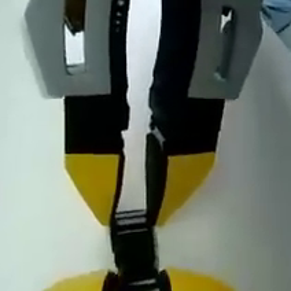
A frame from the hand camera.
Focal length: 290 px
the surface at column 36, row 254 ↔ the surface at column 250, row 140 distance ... 14.6 centimetres
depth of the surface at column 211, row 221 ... 14.6 centimetres
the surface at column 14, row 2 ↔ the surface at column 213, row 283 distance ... 40.3 centimetres
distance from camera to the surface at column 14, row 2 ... 33.7 centimetres
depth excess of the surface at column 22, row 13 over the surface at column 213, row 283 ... 21.7 centimetres
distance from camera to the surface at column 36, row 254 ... 12.9 centimetres
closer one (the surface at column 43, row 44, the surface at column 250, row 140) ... The surface at column 43, row 44
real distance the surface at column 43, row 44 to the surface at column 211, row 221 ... 11.6 centimetres
